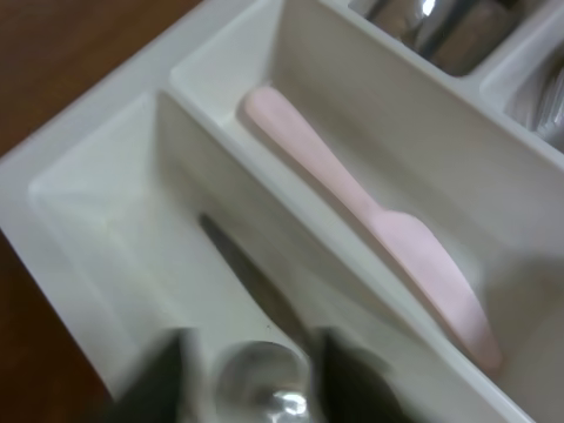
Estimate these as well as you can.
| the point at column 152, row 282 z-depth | 190 mm |
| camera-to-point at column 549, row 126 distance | 197 mm |
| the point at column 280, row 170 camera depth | 202 mm |
